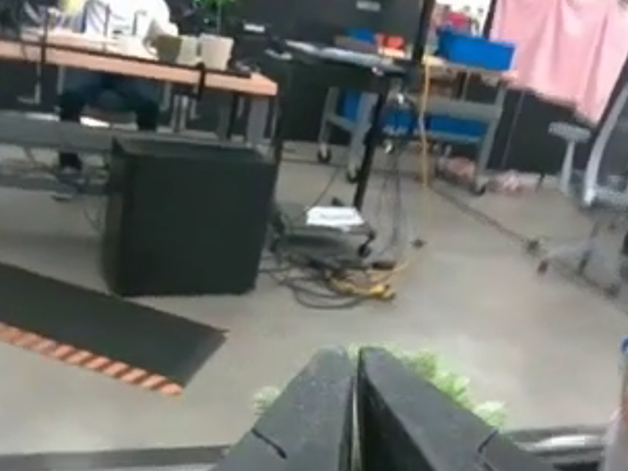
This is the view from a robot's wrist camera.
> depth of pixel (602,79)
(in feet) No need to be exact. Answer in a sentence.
Seen from the camera, pixel (602,79) lies at a depth of 16 feet.
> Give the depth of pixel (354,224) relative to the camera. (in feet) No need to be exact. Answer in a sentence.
In this image, the depth of pixel (354,224) is roughly 11 feet.
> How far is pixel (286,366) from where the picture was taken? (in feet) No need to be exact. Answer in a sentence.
Measured from the camera, pixel (286,366) is 8 feet away.
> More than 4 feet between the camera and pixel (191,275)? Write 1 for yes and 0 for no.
1
